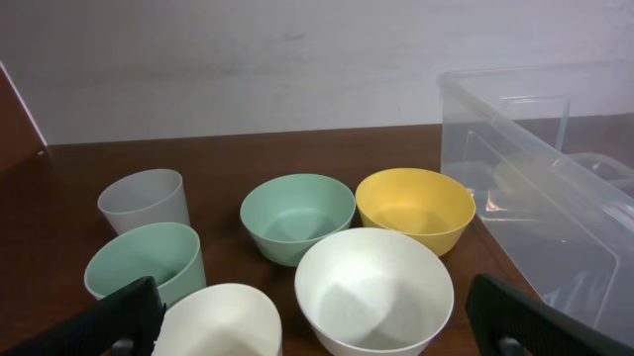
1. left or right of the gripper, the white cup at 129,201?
left
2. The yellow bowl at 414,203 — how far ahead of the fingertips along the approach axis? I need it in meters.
0.266m
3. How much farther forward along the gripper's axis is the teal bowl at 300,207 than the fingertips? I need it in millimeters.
267mm
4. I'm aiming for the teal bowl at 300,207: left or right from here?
left
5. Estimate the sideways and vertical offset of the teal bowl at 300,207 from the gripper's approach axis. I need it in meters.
left 0.022m / down 0.132m
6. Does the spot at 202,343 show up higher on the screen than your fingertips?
no
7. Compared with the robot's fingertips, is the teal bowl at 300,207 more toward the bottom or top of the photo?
top
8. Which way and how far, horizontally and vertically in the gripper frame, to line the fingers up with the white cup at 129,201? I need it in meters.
left 0.193m / down 0.092m
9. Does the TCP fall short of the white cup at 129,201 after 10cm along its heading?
yes
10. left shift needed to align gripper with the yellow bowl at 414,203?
no
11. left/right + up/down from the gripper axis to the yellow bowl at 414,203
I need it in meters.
right 0.116m / down 0.126m
